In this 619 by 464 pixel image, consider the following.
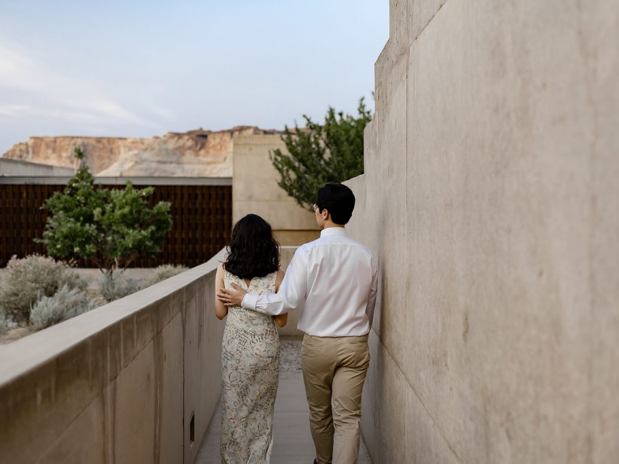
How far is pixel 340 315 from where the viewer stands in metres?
3.66

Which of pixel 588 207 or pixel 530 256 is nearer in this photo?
pixel 588 207

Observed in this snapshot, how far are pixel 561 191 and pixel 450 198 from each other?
0.91m

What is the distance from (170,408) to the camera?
3509 millimetres

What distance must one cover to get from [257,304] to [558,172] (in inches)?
110

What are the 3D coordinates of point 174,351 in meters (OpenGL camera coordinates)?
(-0.86, -0.76, -3.63)

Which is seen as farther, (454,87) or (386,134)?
(386,134)

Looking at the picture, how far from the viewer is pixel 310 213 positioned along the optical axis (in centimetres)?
2086

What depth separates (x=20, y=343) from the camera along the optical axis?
1784mm

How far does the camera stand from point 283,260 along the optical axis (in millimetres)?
10684

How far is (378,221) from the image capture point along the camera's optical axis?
4232 mm

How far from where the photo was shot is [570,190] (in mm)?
1244

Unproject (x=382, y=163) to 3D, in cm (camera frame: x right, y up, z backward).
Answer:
(51, 48, -396)

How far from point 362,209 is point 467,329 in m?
3.30

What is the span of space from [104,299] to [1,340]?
4768 millimetres

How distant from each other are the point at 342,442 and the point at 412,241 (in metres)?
1.56

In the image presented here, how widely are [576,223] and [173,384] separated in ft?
9.76

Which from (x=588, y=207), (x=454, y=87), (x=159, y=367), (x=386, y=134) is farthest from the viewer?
(x=386, y=134)

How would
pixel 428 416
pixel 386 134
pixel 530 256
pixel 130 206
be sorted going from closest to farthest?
pixel 530 256 < pixel 428 416 < pixel 386 134 < pixel 130 206

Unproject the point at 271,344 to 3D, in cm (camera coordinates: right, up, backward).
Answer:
(-27, -80, -407)

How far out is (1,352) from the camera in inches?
64.3

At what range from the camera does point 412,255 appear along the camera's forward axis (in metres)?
2.93

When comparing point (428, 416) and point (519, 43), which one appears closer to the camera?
point (519, 43)
